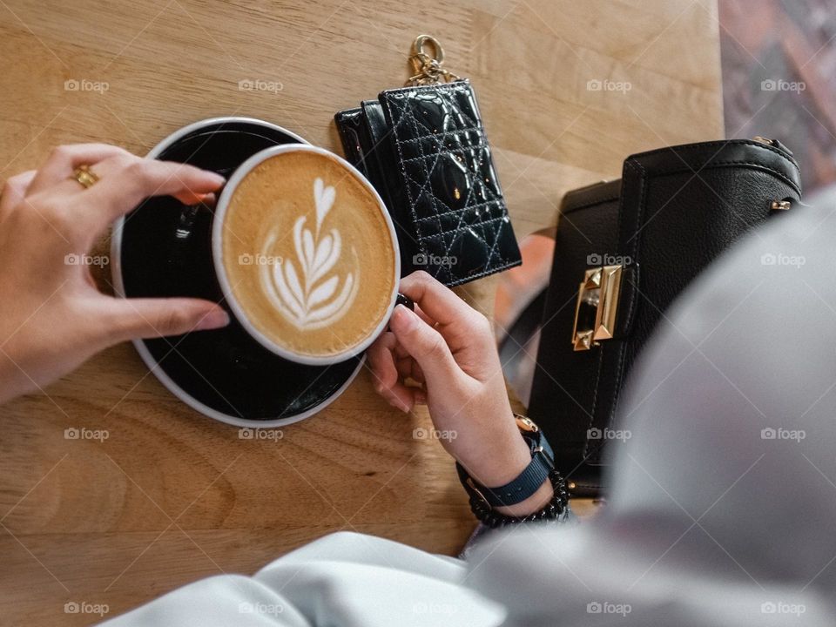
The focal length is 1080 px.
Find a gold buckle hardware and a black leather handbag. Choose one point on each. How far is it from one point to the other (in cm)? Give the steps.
Gold buckle hardware: at (596, 306), depth ≈ 60.5 cm
Black leather handbag: at (638, 276), depth ≈ 59.2 cm
Offset in the image plane ≈ 2.7 cm
Depth offset = 60.5 - 59.2 = 1.3 cm
Straight-line distance = √(offset in the image plane² + depth offset²) = √(2.7² + 1.3²) = 3.0 cm
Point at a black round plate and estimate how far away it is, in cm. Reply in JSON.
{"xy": [188, 269], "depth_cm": 48.1}
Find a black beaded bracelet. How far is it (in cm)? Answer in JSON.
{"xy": [541, 515], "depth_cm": 58.6}
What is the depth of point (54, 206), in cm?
44.9
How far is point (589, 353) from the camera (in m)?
0.605
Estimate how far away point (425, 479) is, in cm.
58.6
